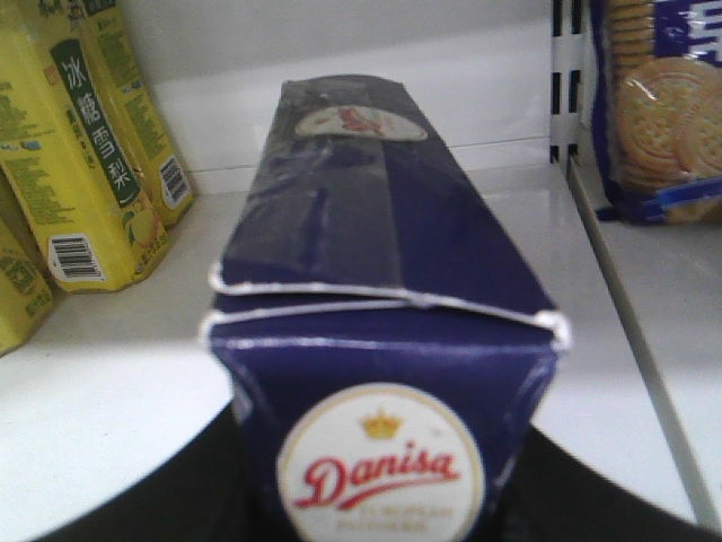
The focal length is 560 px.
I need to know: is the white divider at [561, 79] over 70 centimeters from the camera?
no
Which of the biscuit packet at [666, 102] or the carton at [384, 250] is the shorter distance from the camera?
the carton
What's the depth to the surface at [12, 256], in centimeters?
~30.3 centimeters
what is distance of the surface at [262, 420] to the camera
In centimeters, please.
~6.8 centimeters
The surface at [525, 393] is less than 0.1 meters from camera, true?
yes
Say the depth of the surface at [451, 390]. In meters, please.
~0.065 meters
